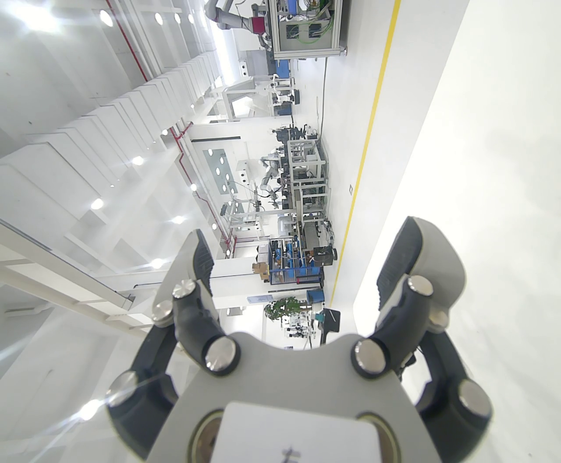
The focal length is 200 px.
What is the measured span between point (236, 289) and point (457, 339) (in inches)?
235.48

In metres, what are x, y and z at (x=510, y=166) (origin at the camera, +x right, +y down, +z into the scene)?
(0.220, -0.051, 0.202)

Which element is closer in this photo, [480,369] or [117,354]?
[480,369]

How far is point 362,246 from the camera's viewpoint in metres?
2.62

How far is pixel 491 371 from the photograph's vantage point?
238 mm

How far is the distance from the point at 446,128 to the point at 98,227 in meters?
5.15

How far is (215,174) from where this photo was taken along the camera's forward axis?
657.2 centimetres

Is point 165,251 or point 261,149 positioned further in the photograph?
point 261,149

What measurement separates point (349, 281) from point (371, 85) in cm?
283.0

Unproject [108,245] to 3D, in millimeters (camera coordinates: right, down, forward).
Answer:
(-3508, 532, 3639)

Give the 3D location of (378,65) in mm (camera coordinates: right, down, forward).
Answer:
(717, -1346, 1734)

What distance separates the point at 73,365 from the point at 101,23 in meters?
6.58

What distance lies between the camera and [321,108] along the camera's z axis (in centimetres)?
396.4

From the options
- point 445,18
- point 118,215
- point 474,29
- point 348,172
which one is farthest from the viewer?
point 118,215

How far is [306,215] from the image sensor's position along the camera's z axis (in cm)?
438.9

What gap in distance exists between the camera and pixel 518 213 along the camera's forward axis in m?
0.20

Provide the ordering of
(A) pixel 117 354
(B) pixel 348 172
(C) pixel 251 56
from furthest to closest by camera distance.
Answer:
(C) pixel 251 56
(A) pixel 117 354
(B) pixel 348 172

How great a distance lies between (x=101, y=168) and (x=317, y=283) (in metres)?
5.29

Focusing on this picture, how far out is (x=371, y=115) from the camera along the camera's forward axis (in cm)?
196.7

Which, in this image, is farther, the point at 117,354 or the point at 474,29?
the point at 117,354

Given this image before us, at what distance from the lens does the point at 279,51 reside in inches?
95.62

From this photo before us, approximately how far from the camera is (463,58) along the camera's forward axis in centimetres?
24.2

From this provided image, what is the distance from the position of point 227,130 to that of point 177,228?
332.4 cm
